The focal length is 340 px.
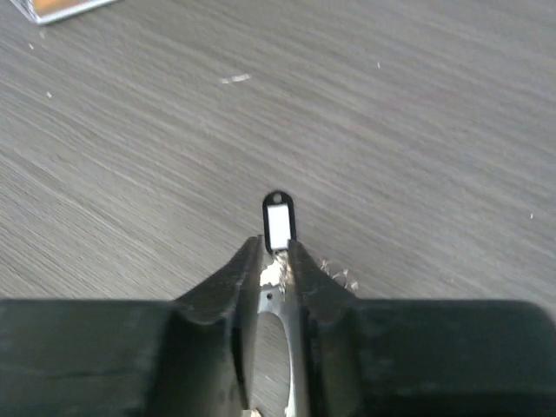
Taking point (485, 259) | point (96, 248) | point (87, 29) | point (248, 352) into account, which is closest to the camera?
point (248, 352)

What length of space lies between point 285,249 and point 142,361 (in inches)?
7.91

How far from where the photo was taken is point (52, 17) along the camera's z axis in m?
0.30

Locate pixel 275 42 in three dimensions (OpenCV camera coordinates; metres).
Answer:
(-0.003, -0.135, 0.276)

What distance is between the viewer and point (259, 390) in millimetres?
210

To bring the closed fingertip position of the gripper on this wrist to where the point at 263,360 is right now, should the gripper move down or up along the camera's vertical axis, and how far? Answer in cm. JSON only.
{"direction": "down", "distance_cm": 7.9}

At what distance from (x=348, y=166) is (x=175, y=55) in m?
0.17

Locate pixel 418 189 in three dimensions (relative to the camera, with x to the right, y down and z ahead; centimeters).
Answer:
(9.6, -1.3, 23.5)

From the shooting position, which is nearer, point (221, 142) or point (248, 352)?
point (248, 352)

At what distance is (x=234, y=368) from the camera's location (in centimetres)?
6.5

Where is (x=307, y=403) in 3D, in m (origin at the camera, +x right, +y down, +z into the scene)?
(0.006, 0.045, 0.078)

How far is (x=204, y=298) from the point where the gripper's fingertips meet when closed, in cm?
6.9

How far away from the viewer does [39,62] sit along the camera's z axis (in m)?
0.29

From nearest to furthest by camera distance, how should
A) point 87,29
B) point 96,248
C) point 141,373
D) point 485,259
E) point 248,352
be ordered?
point 141,373 < point 248,352 < point 485,259 < point 96,248 < point 87,29

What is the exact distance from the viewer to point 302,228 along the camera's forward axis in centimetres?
23.5

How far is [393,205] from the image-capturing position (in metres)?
0.23

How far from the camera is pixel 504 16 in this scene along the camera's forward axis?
26.4 centimetres

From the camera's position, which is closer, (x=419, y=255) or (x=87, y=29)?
(x=419, y=255)

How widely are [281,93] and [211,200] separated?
9.9cm

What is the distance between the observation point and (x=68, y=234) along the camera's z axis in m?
0.25

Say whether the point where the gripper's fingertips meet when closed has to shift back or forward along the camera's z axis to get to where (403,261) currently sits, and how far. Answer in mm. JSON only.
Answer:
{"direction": "forward", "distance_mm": 74}

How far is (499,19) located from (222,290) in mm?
307

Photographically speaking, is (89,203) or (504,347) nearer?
(504,347)

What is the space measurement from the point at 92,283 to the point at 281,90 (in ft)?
0.65

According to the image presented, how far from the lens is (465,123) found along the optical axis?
0.24 metres

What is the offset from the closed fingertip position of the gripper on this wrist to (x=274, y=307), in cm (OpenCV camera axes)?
(0.0, 4.7, 7.3)
